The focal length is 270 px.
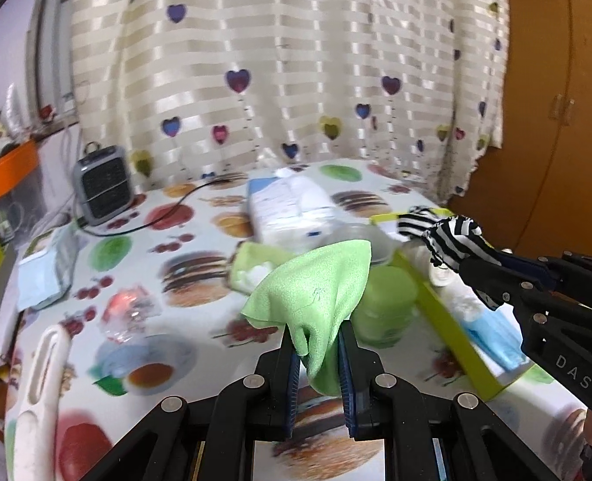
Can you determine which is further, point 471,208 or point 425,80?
point 471,208

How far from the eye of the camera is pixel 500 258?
0.409 ft

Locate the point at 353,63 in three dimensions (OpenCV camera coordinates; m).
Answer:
(0.139, -0.467, 0.584)

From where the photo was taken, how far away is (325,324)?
9.9 centimetres

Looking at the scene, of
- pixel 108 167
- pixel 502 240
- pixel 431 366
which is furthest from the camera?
pixel 502 240

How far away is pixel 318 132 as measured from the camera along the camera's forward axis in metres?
0.712

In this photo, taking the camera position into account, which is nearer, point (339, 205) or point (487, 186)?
point (339, 205)

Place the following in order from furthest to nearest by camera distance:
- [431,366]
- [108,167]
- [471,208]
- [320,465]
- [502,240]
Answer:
[471,208]
[502,240]
[108,167]
[431,366]
[320,465]

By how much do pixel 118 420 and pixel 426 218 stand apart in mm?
363

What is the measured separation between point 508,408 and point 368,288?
0.632 feet

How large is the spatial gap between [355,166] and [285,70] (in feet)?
0.969

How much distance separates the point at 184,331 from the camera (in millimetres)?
246

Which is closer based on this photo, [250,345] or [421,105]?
[250,345]

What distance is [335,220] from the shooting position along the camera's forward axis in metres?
0.313

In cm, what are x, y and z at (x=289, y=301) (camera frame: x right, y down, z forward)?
(-0.3, 2.3, 10.2)

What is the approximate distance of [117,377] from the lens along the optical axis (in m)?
0.194

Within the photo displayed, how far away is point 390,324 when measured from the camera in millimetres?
214

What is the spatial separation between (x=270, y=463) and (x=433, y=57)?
1032 millimetres

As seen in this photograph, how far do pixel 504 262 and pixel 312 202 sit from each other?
8.75 inches

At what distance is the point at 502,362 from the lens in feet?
0.632

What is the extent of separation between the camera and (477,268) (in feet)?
0.410

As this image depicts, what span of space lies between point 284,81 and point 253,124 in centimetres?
13.7

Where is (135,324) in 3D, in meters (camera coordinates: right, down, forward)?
(-0.170, 0.084, 0.236)
